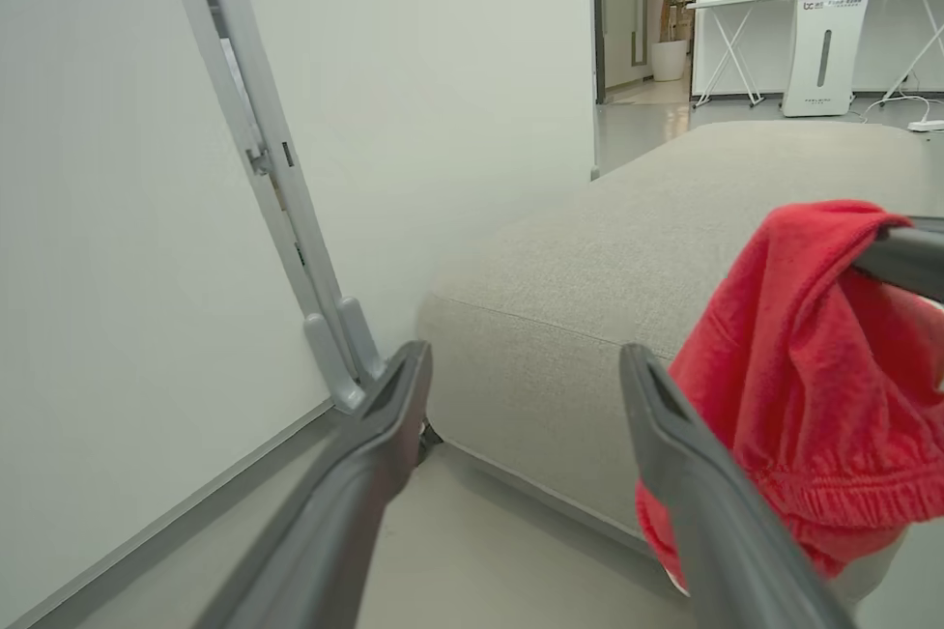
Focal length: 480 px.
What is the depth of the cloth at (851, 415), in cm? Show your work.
True size ~ 9.3 cm
Edge pixels: (755, 233), (909, 523)
Size in pixels = sqrt((909 - 755)**2 + (523 - 233)**2) = 328 px
Distance = focal length * true size / size in pixels = 480 * 9.3 / 328 = 13.6 cm
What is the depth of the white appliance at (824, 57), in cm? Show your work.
True size ~ 34.4 cm
Edge pixels: (792, 53), (854, 62)
Size in pixels = sqrt((854 - 792)**2 + (62 - 53)**2) = 63 px
Distance = focal length * true size / size in pixels = 480 * 34.4 / 63 = 262.1 cm
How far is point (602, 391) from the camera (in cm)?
44.7
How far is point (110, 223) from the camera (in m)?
0.539
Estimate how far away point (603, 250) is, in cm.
55.1
